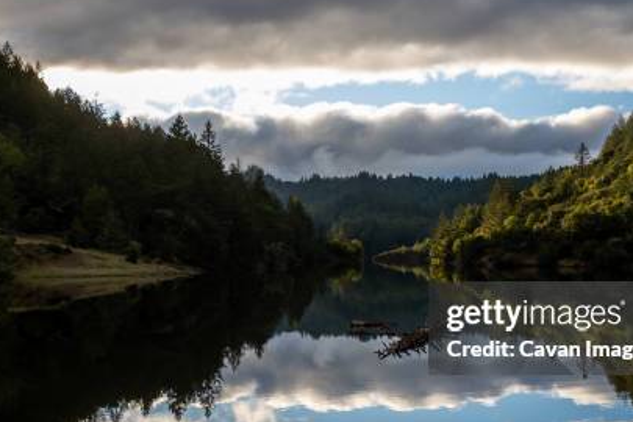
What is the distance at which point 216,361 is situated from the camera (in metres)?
46.3

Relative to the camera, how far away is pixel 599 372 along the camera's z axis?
144 feet

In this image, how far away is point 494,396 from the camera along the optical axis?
3728 centimetres

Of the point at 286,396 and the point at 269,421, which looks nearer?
the point at 269,421

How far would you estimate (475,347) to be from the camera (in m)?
55.9

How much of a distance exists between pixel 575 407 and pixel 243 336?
30859 millimetres

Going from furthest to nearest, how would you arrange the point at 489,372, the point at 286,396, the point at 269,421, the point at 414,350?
the point at 414,350
the point at 489,372
the point at 286,396
the point at 269,421

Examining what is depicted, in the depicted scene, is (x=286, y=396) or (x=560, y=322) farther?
(x=560, y=322)

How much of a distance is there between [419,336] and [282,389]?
1886 cm

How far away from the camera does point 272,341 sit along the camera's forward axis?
5938 centimetres

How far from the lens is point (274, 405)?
35.3m

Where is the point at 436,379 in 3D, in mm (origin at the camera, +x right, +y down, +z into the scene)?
(6907, 9659, 42204)

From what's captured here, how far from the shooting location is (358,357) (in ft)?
171

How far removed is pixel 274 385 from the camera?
4065 cm

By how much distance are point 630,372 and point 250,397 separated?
75.3ft

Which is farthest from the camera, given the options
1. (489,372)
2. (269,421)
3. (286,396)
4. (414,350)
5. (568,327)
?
(568,327)

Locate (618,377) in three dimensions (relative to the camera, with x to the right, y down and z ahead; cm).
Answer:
(1738, 961, 4203)

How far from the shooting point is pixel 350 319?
78814 mm

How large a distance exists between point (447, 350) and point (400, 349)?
3878 millimetres

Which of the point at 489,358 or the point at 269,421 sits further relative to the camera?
the point at 489,358

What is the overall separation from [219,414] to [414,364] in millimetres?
18897

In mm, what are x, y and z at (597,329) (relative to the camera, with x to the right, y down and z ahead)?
(25353, 10665, 65873)

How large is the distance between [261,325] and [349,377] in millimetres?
25871
